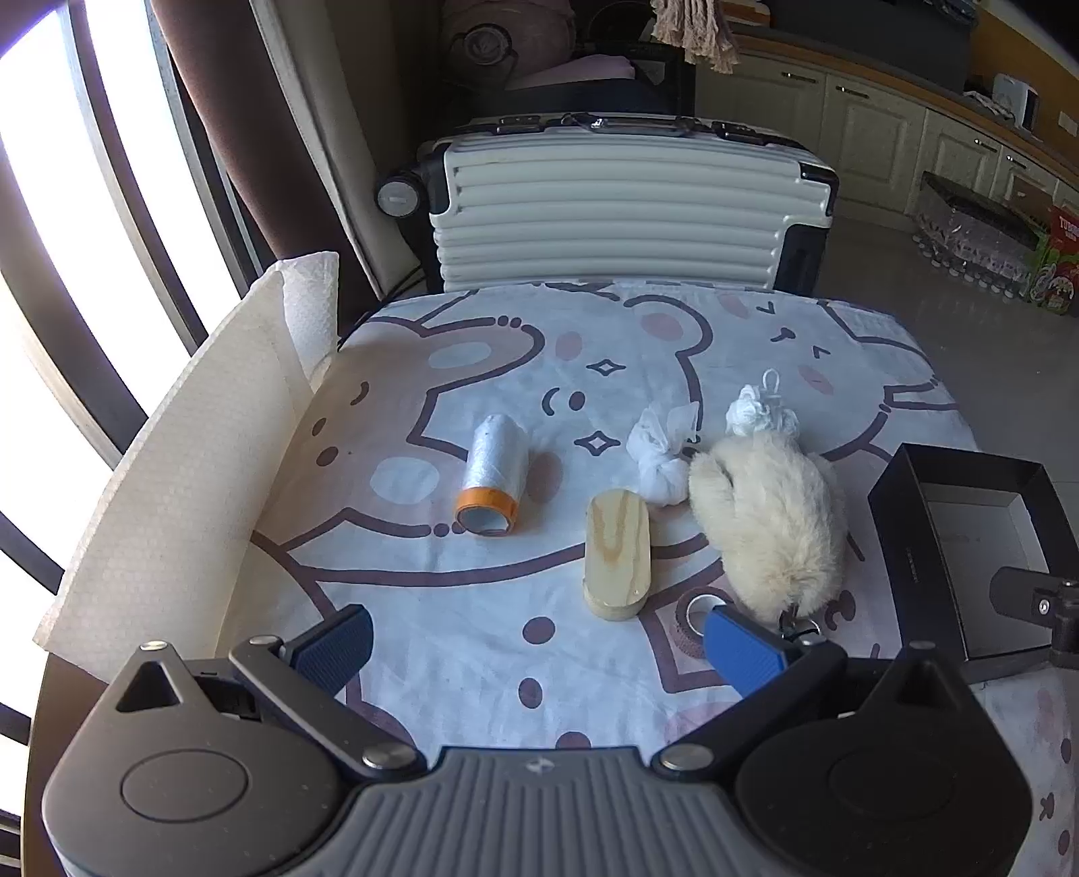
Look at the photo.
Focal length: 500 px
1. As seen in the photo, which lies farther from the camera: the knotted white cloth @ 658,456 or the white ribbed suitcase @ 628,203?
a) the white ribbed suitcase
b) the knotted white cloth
a
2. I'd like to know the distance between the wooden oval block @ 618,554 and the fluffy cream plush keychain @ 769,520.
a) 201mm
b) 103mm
b
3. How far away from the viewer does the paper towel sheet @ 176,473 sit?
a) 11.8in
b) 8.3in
a
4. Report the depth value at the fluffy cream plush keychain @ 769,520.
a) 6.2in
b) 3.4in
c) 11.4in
c
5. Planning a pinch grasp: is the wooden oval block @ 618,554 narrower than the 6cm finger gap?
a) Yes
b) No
a
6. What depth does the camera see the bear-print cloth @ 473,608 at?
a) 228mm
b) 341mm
b
